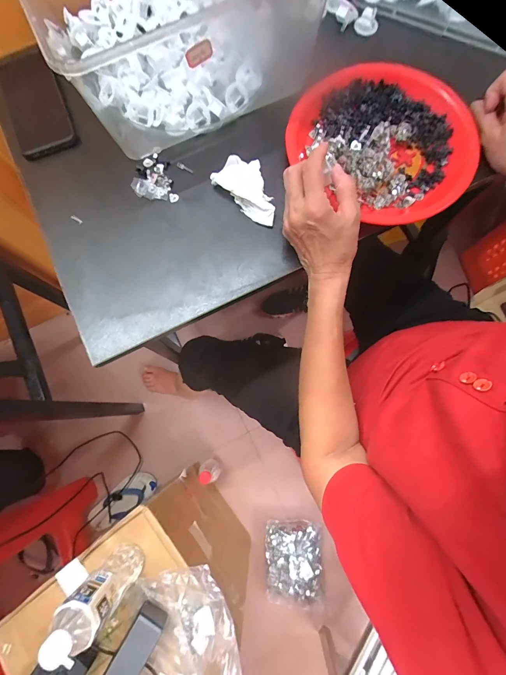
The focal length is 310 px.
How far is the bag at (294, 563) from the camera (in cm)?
94.4
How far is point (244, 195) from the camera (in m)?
0.393
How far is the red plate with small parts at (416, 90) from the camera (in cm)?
39.0
